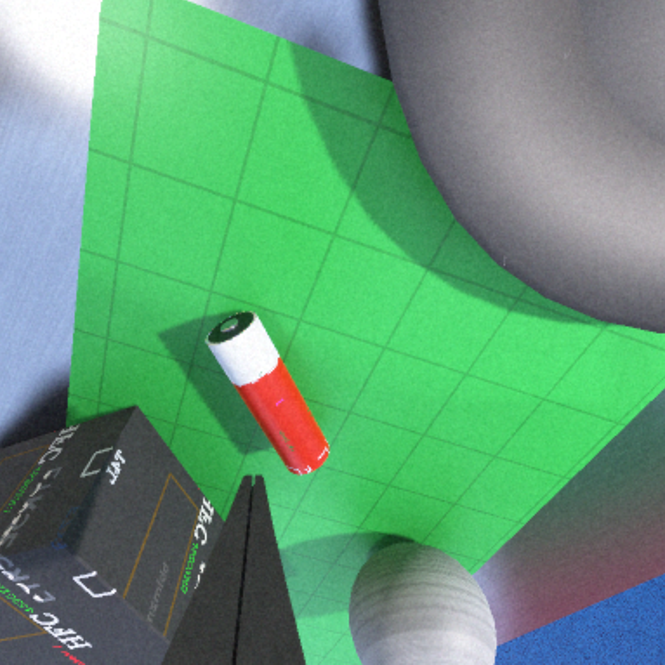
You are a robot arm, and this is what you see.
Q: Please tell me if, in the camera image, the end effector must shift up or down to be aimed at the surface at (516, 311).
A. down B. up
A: B
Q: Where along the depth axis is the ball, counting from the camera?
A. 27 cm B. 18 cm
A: B
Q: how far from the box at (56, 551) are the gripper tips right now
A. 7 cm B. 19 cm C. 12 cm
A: A
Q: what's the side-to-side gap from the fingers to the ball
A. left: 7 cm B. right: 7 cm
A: B
